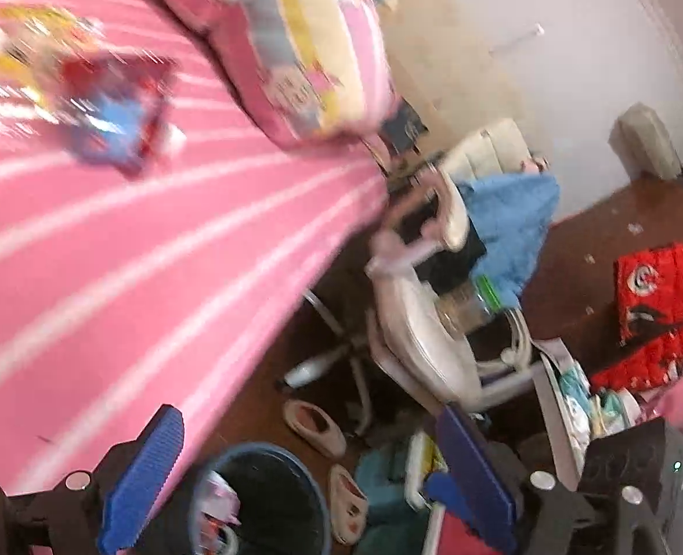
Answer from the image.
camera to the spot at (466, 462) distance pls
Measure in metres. Roughly 0.086 metres
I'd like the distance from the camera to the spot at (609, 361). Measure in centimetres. Roughly 96.2 centimetres
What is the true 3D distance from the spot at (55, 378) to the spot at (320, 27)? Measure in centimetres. Roughly 64.1 centimetres
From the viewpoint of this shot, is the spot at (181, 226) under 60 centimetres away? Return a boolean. True
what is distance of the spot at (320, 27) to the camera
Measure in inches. Roughly 20.6 inches
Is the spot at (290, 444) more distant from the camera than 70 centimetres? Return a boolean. True
